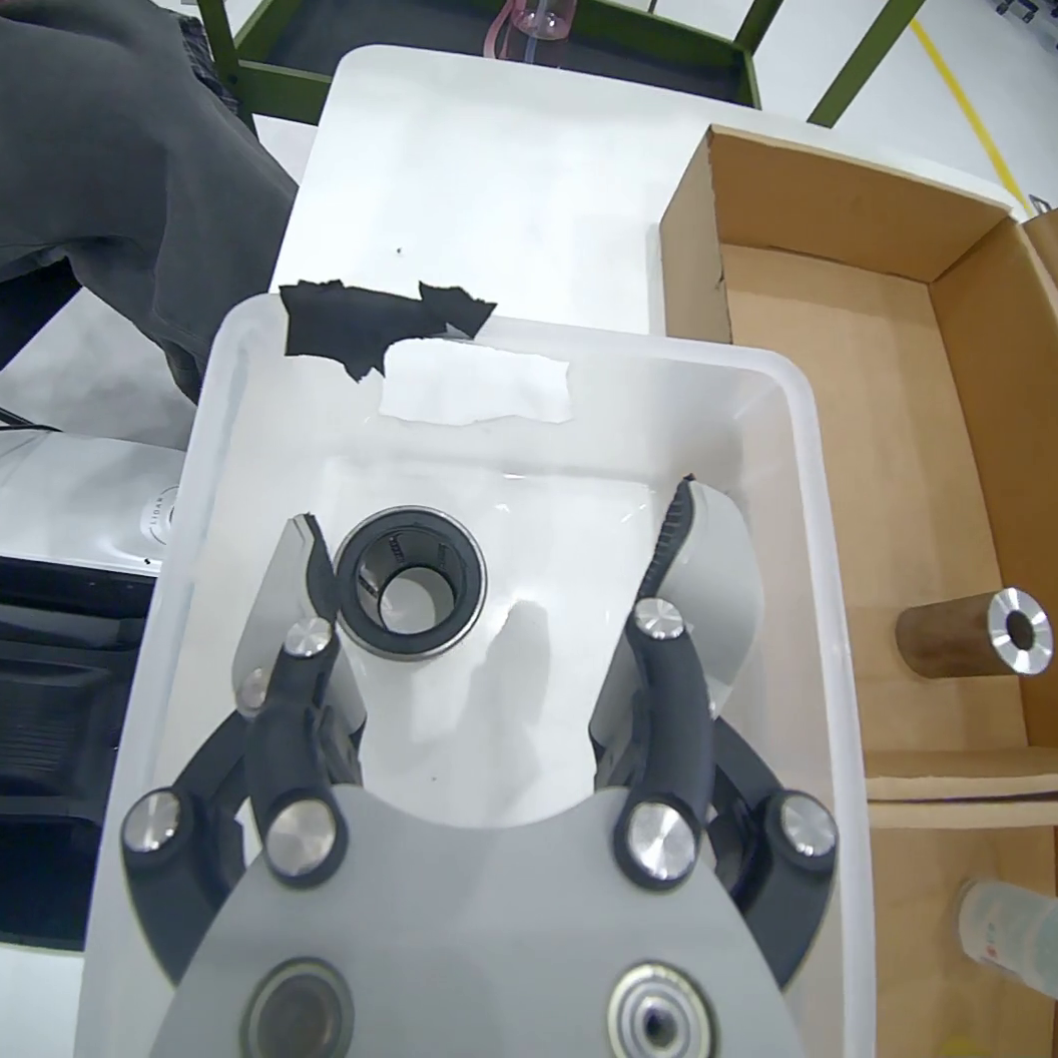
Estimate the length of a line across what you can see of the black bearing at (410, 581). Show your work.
True size ~ 5.2 cm
Endpoints: (407, 507), (415, 662)
Size in pixels = sqrt((415 - 407)**2 + (662 - 507)**2) = 155 px
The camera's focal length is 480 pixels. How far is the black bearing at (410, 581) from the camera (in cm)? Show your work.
Distance = focal length * true size / size in pixels = 480 * 5.2 / 155 = 16.1 cm
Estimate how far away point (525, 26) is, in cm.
55.6
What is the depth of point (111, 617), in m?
0.529
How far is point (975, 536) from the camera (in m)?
0.268
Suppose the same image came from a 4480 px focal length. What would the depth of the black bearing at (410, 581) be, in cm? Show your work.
Distance = focal length * true size / size in pixels = 4480 * 5.2 / 155 = 150.3 cm
